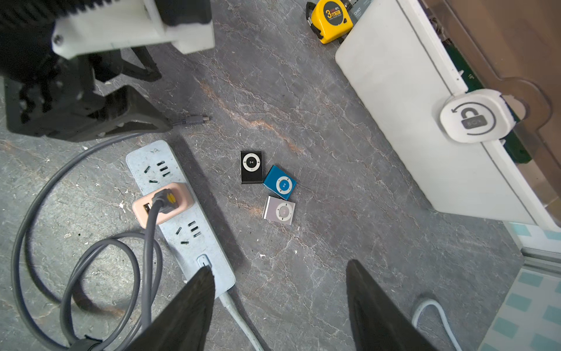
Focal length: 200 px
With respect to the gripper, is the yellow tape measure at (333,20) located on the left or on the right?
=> right
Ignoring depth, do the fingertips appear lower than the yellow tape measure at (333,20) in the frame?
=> yes
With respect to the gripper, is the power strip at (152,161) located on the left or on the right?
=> left
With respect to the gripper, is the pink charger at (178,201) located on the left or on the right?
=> left
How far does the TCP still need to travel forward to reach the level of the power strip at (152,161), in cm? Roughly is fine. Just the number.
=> 13
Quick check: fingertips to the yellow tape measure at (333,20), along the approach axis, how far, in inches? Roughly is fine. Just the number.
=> 12
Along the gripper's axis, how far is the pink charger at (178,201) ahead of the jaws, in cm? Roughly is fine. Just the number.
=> 8
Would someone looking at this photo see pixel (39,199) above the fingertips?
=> yes
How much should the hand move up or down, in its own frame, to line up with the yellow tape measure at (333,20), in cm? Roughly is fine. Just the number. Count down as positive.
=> -14
